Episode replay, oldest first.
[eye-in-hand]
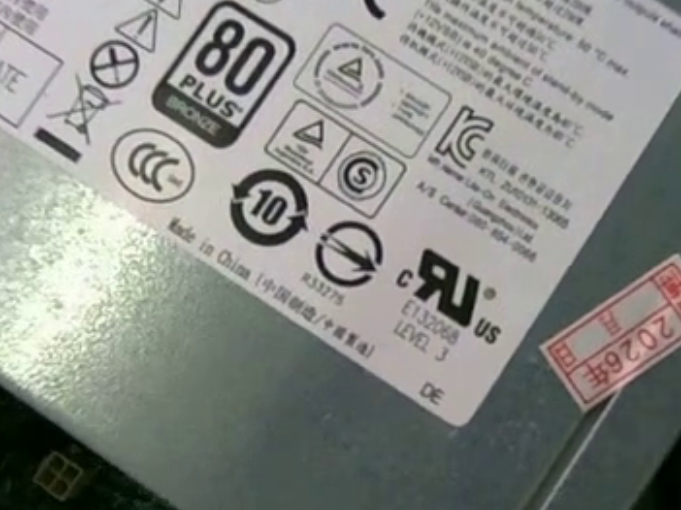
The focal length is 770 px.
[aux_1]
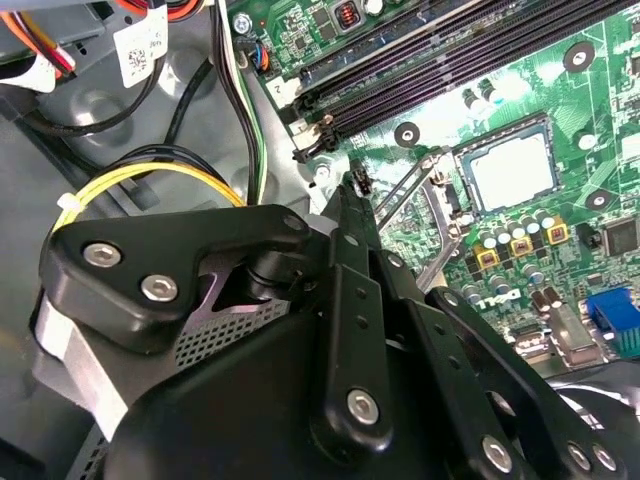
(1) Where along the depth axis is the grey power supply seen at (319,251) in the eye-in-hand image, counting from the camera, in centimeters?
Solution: 6.8 cm
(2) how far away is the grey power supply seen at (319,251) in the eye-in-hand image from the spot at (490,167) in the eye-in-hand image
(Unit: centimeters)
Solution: 1.7 cm
